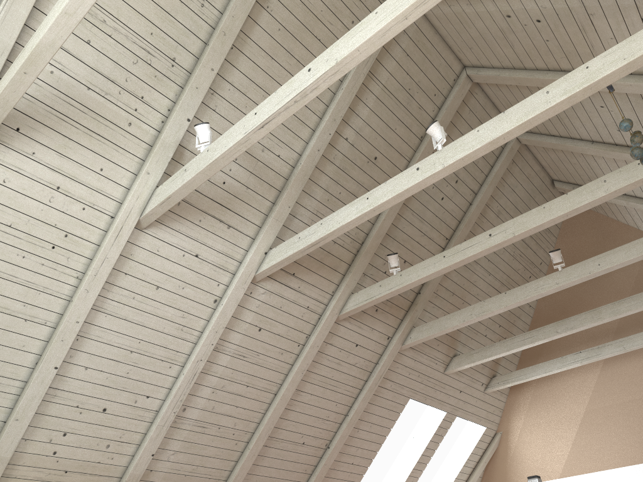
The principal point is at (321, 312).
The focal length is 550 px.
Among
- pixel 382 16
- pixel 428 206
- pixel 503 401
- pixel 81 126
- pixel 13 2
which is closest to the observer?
pixel 382 16

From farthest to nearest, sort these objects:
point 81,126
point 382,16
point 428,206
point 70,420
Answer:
1. point 428,206
2. point 70,420
3. point 81,126
4. point 382,16

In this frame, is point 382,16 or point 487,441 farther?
point 487,441

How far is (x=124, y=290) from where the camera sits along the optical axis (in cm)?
225

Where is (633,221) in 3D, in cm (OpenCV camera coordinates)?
(204, -59, 361)

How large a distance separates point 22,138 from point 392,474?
332 centimetres

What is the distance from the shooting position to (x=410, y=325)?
10.9 feet

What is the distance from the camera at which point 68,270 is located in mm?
2093

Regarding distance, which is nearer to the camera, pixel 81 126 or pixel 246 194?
pixel 81 126

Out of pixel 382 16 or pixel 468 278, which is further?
pixel 468 278

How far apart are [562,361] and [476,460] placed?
1.20 m

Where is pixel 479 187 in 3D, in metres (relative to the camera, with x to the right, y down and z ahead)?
(0.93, -0.74, 3.25)

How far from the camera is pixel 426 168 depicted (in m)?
2.04

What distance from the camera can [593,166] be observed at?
123 inches

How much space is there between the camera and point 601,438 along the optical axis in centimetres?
418

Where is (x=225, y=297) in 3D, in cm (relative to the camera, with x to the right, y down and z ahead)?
(-44, -7, 252)

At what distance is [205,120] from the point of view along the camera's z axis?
7.11 ft

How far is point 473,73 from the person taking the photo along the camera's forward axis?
2.76m

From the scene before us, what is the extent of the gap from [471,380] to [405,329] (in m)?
1.03

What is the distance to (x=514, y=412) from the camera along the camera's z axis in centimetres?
447

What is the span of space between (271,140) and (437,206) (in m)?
1.15

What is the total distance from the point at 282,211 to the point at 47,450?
144cm

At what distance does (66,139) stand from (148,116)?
30cm
